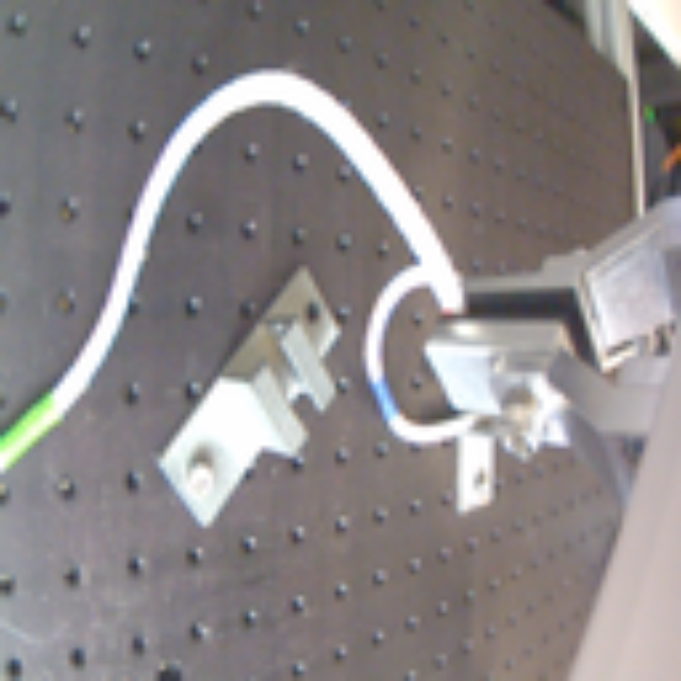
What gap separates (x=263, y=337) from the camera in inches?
8.95

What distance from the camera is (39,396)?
0.176 metres

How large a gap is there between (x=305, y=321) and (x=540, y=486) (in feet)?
0.693

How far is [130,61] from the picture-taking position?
19.4 centimetres

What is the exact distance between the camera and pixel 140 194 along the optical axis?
198mm

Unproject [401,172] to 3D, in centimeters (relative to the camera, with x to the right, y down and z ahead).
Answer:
(3.3, -6.5, 28.1)

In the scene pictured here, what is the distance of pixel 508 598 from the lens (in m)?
0.344

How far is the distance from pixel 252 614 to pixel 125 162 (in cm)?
14.8

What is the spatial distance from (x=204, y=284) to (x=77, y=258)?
2.00 inches

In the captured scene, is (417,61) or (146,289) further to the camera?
(417,61)

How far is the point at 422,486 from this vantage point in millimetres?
292

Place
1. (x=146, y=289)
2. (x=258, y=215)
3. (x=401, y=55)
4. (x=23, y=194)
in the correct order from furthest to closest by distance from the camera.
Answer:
(x=401, y=55) → (x=258, y=215) → (x=146, y=289) → (x=23, y=194)

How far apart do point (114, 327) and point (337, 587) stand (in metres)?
0.142

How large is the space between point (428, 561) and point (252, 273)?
0.153 m

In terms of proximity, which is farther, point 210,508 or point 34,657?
point 210,508

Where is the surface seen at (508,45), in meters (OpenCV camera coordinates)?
(0.112, -0.148, 0.342)

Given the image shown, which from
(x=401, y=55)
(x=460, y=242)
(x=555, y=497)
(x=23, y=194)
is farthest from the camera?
(x=555, y=497)

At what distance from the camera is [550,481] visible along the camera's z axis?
37.5cm

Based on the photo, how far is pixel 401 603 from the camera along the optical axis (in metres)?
0.283

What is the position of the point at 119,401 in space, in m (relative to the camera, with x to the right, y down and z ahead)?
(-0.079, 0.015, 0.194)

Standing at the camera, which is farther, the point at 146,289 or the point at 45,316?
the point at 146,289

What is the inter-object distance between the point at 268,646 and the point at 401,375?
0.118m

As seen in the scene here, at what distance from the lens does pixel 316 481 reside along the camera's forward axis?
9.80 inches
